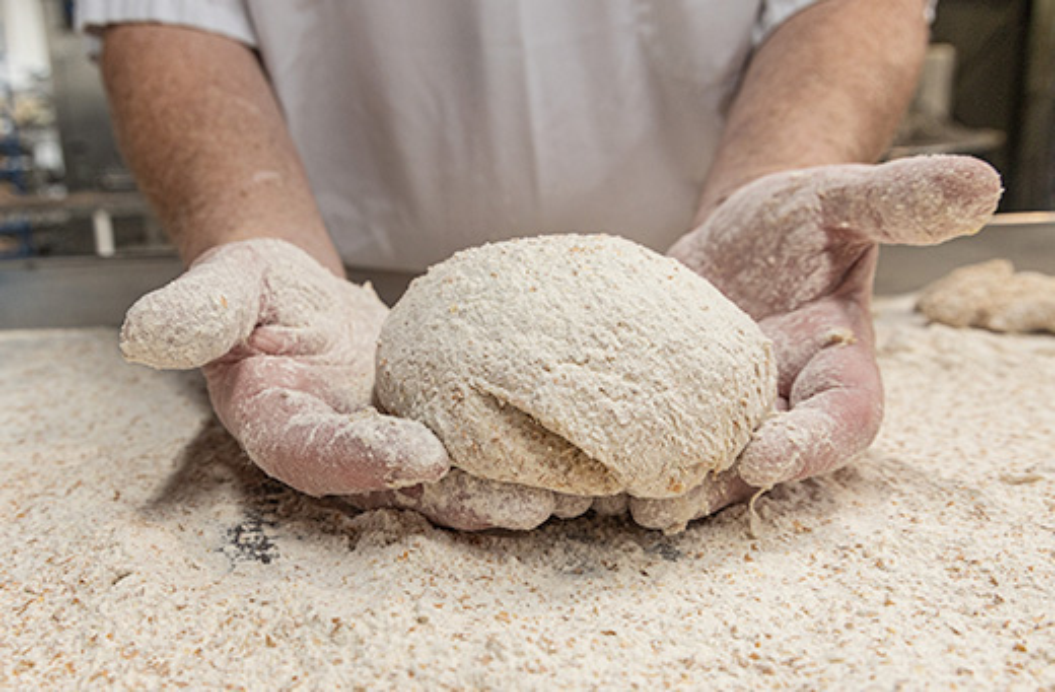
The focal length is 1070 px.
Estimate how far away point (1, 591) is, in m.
0.41
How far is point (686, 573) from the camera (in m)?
0.42
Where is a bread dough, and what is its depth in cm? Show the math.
Location: (577, 366)
Opposite edges: (382, 337), (776, 394)
Size in pixels = √((776 − 382)² + (394 − 337)²) = 398 px
Real size ≈ 16.0 cm
Distance = focal length × real size ÷ size in pixels = 1070 × 16.0 ÷ 398 = 43.0 cm
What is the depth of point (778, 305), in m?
0.54
